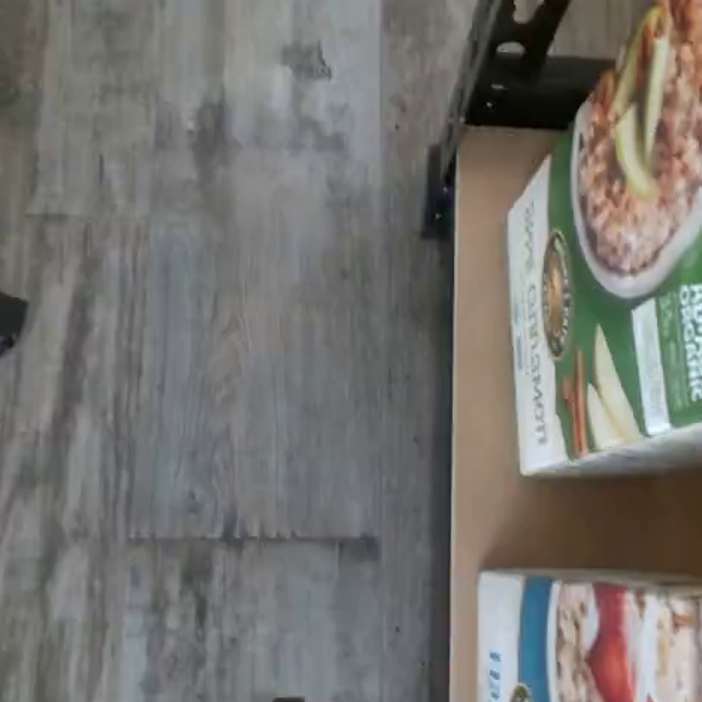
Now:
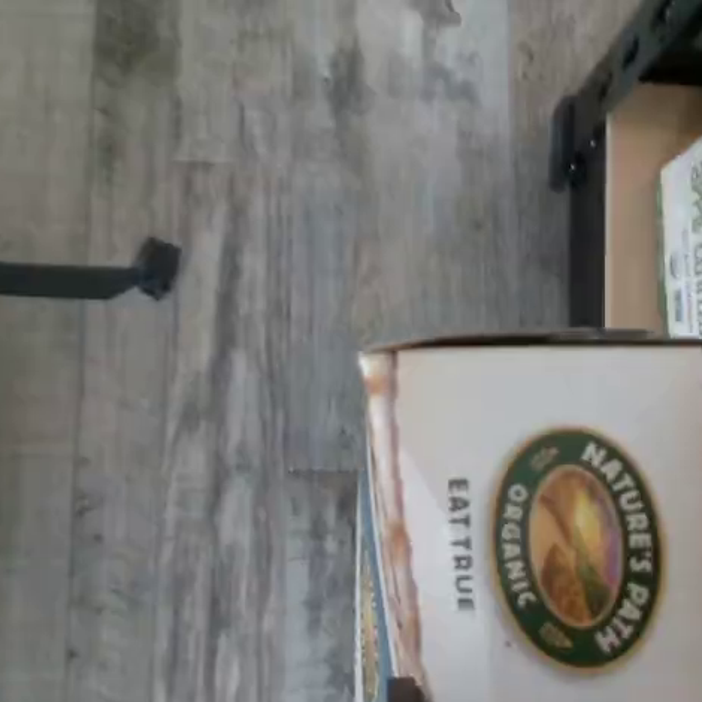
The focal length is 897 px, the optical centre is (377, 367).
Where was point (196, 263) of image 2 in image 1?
[43, 317]
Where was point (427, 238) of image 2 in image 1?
[291, 291]
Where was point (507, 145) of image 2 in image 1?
[377, 198]
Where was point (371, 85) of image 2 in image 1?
[237, 137]
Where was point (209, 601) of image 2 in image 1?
[36, 682]
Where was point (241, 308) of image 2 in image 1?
[89, 364]
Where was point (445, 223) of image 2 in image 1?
[311, 276]
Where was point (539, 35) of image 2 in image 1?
[413, 88]
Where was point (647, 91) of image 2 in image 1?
[496, 136]
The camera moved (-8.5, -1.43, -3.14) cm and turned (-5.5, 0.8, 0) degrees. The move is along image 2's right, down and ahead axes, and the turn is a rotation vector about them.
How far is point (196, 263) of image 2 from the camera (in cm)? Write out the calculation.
Same point in image 1: (43, 317)
Lens distortion: small
Without the rotation = (43, 317) rotated by (5.5, -0.8, 0) degrees = (25, 229)
Shift in x = 25 - 196 = -171 px
Pixels from centre = 25 - 377 = -352 px
Depth = (focal length * move right - pixels from centre * move ahead) / shift = (897 * (-8.5) - (-352) * (-3.14)) / (-171) = (-7624.5 - 1105.28) / (-171) = -8729.78 / (-171) = 51.1 cm
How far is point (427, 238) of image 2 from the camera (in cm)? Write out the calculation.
Same point in image 1: (291, 291)
Lens distortion: small
Without the rotation = (291, 291) rotated by (5.5, -0.8, 0) degrees = (277, 203)
Shift in x = 277 - 427 = -150 px
Pixels from centre = 277 - 377 = -100 px
Depth = (focal length * move right - pixels from centre * move ahead) / shift = (897 * (-8.5) - (-100) * (-3.14)) / (-150) = (-7624.5 - 314) / (-150) = -7938.5 / (-150) = 52.9 cm
